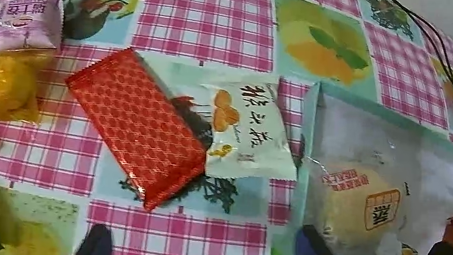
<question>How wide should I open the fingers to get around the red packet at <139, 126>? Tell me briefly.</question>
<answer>About 2 in.</answer>
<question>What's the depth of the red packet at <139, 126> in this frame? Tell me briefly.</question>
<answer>The depth is 8 in.</answer>
